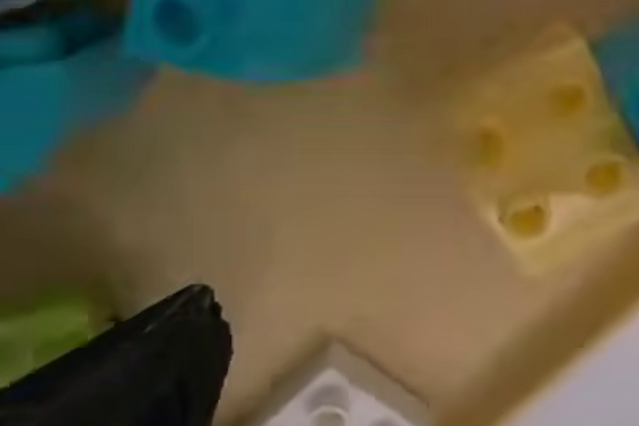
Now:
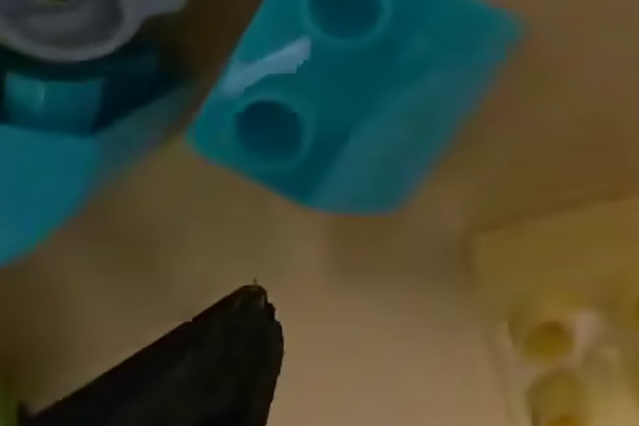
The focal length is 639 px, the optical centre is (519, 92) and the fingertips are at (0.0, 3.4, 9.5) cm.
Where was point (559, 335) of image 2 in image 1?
[493, 141]
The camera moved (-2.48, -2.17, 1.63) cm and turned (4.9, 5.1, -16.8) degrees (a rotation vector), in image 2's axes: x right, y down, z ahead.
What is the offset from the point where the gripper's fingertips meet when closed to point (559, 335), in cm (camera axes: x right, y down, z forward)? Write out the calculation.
In image 1: (493, 141)
Lens distortion: small
Without the rotation = (493, 141) rotated by (-4.9, -5.1, 16.8) degrees = (415, 178)
Parallax in y = 178 - 335 = -157 px
Pixels from centre = 178 - 92 = 86 px
Depth = (focal length × move down - pixels from centre × move ahead) / parallax = (639 × (-2.17) - 86 × 1.63) / (-157) = (-1386.63 - 140.18) / (-157) = -1526.81 / (-157) = 9.7 cm
Right of the camera = (x - centre x) × depth / focal length = (559 - 519) × 9.7 / 639 = 0.6 cm
Down from the camera = (y - centre y) × depth / focal length = (335 - 92) × 9.7 / 639 = 3.7 cm
Offset = (right, down, depth) - fingertips = (0.6, 3.7, 9.7) - (0.0, 3.4, 9.5) = (0.6, 0.3, 0.2) cm
If I closed now, would that point be between the fingertips? yes
